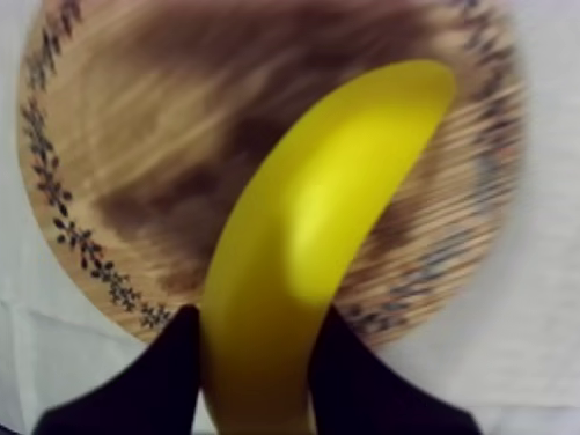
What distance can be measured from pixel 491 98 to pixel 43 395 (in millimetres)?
389

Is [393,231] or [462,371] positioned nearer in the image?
[393,231]

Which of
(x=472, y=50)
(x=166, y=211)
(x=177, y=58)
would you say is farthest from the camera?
(x=166, y=211)

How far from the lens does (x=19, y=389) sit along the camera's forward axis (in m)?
0.313

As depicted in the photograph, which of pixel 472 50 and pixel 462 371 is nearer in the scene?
pixel 472 50

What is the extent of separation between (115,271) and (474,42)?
25.3 centimetres

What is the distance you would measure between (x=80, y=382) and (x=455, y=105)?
321 mm

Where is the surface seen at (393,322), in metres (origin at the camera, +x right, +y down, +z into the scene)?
(0.061, 0.062, 0.257)

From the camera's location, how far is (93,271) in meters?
0.269

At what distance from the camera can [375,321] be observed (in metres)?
0.259

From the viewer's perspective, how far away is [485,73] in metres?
0.222

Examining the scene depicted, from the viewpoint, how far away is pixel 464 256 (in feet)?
0.804

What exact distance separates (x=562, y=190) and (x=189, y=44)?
0.240m

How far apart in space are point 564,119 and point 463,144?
0.073 metres

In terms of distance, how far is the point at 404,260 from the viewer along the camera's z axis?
9.90 inches

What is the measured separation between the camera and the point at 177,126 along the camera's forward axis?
9.82 inches

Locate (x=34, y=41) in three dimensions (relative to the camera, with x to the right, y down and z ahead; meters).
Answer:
(-0.162, -0.113, 0.237)

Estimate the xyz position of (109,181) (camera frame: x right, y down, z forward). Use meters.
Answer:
(-0.110, -0.022, 0.258)

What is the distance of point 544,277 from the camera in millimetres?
255

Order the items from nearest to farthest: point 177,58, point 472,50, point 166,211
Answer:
point 472,50 → point 177,58 → point 166,211

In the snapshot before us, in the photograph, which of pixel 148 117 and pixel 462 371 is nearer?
pixel 148 117

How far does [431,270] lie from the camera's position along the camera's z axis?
0.818ft

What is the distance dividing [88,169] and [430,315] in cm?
22.4
